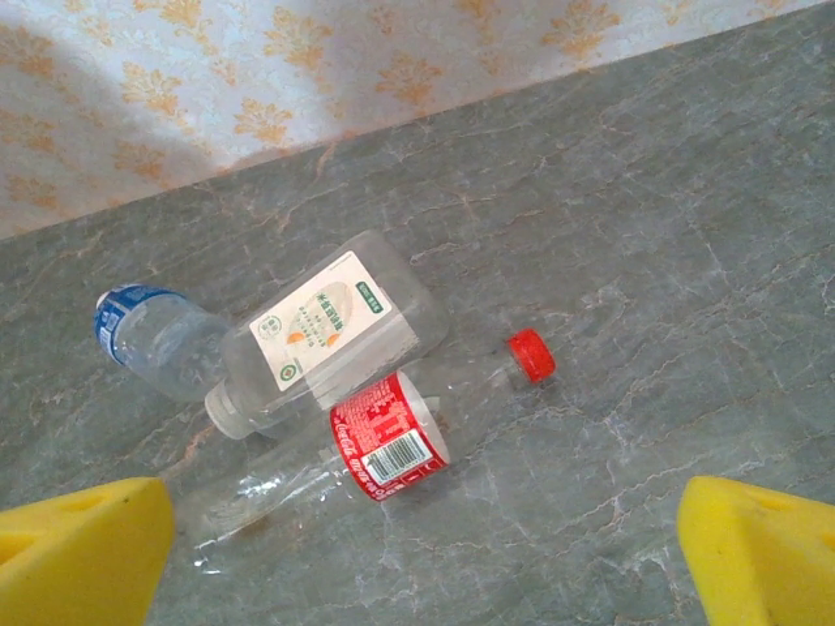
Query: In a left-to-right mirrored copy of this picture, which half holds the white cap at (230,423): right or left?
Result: Right
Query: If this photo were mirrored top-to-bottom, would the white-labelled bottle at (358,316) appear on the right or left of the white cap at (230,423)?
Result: Right
